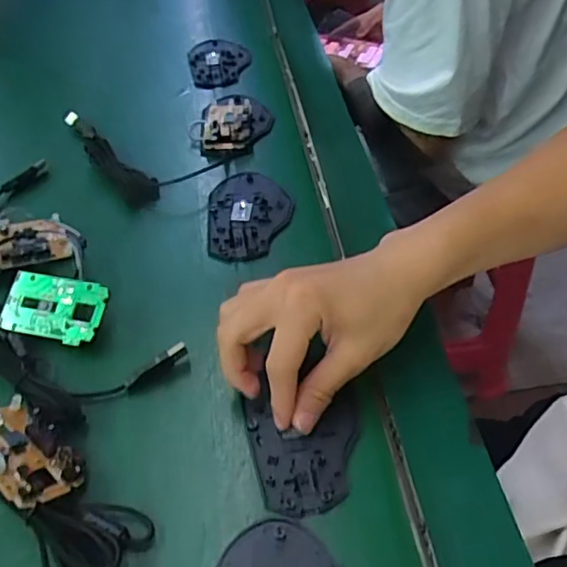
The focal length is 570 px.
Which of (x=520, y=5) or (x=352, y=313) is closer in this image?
(x=352, y=313)

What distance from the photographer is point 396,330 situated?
35.5 cm

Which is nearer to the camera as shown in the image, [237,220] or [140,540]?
[140,540]

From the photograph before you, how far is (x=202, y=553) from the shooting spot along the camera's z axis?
0.319 m

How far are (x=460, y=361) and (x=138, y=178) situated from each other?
2.824 feet

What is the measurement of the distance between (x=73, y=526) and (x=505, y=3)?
614mm

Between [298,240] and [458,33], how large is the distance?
29.2 cm

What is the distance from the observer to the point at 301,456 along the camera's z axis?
348 mm

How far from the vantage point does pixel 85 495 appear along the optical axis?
0.334 m

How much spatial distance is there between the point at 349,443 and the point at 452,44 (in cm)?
44.3

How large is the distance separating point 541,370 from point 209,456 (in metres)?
1.117

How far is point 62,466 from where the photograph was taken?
1.092 ft

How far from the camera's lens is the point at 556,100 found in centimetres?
69.6

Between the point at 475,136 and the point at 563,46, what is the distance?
13.6 centimetres

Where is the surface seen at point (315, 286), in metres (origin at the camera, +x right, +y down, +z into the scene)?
(0.019, 0.002, 0.338)

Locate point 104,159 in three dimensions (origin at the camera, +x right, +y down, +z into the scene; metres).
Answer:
(-0.172, -0.119, 0.547)

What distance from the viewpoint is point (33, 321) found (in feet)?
1.365

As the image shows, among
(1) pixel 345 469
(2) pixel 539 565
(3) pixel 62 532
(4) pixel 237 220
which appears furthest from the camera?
(4) pixel 237 220

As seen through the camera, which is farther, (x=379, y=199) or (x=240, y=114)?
(x=379, y=199)

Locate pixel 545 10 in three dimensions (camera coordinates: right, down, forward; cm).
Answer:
(28.2, -29.4, 61.3)

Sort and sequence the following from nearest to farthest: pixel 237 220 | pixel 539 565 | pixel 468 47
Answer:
pixel 539 565, pixel 237 220, pixel 468 47

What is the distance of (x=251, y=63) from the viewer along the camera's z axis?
0.697 metres

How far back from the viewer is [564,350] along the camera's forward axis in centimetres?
128.9
